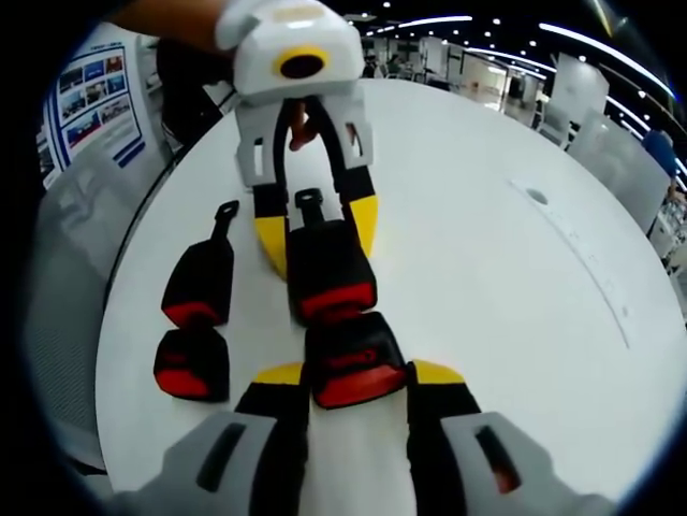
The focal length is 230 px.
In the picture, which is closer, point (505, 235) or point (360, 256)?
point (360, 256)

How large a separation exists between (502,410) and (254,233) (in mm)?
245

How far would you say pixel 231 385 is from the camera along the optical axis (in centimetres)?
11.5

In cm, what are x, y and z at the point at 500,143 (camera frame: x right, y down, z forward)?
(33.8, -27.3, 37.7)

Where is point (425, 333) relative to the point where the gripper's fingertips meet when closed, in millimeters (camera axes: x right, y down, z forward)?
(44, -17, 11)

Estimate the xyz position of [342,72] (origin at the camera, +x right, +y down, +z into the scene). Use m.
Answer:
(-0.005, -0.111, 0.096)

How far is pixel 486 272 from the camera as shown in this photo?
0.164 meters

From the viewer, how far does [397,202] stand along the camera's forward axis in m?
0.221

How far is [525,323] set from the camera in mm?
133

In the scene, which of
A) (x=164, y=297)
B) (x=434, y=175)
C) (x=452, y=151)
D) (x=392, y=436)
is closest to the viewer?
(x=392, y=436)

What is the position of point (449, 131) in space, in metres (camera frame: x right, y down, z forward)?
(0.205, -0.278, 0.384)

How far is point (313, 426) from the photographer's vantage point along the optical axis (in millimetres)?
103

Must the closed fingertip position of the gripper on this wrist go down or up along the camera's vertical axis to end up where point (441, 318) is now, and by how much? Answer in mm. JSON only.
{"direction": "up", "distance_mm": 25}

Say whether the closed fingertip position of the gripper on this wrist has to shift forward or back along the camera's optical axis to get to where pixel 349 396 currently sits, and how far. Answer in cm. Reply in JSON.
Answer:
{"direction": "back", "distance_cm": 2.8}

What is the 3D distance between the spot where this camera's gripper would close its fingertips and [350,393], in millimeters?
28

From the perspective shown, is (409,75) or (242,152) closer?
(242,152)

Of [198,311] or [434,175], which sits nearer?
[198,311]

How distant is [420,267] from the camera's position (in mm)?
170

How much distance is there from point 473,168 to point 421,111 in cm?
35.4

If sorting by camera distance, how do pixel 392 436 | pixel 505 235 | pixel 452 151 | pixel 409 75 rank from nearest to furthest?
pixel 392 436, pixel 505 235, pixel 452 151, pixel 409 75

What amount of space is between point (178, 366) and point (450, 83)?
19.920 feet

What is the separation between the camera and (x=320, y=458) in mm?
90

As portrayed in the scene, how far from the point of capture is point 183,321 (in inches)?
4.81

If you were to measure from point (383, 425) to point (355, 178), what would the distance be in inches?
6.00

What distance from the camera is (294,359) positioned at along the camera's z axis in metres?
0.128

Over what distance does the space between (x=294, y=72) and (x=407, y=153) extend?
24.6 centimetres

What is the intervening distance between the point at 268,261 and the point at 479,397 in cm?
18.3
